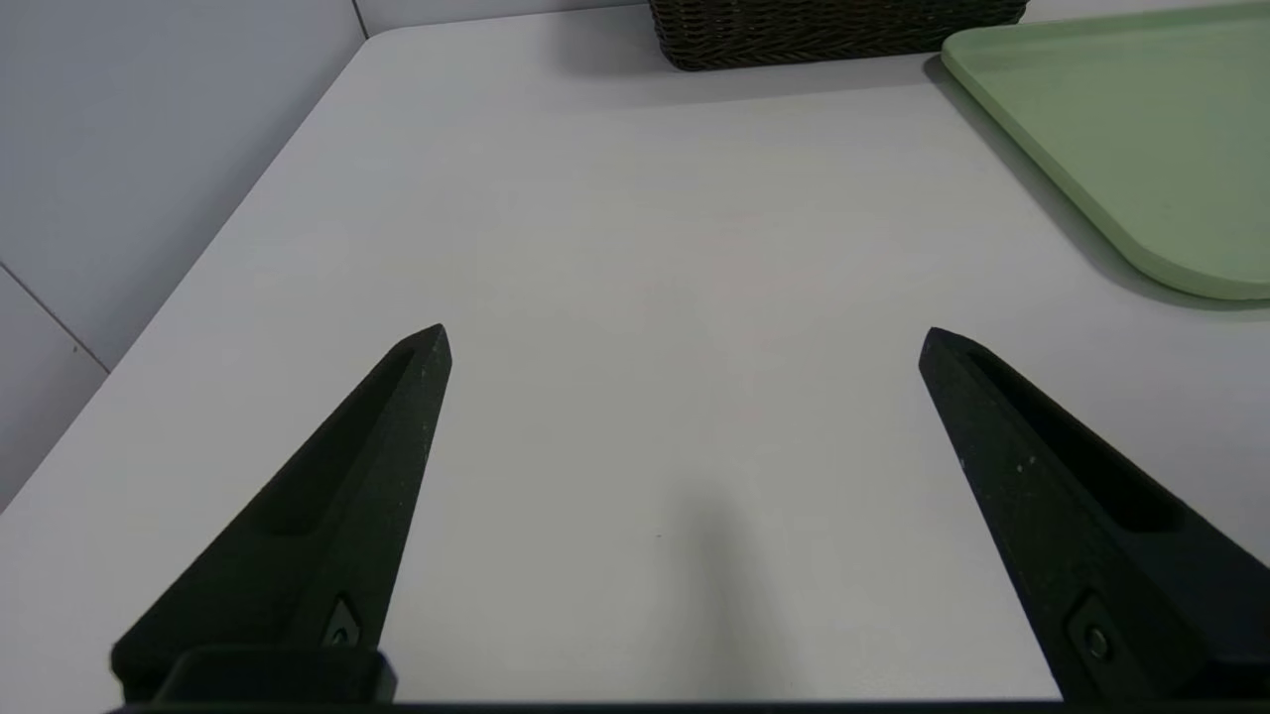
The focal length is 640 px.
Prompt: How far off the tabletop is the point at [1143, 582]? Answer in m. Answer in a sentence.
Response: It's 0.11 meters up.

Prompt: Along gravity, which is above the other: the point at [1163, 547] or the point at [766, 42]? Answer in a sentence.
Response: The point at [1163, 547] is higher.

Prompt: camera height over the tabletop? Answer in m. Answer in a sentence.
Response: The camera is at 0.18 meters.

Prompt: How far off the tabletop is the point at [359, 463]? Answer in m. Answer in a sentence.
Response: It's 0.11 meters up.

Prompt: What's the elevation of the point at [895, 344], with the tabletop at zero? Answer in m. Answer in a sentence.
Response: Its height is 0.00 meters.

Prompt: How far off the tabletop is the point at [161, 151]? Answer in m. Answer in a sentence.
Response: It's 0.04 meters up.

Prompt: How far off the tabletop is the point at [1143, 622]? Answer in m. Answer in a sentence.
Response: It's 0.11 meters up.

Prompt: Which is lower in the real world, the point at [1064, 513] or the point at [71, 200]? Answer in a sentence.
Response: It's the point at [71, 200].

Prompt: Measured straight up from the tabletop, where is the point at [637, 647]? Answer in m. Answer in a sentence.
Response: Its height is 0.00 meters.

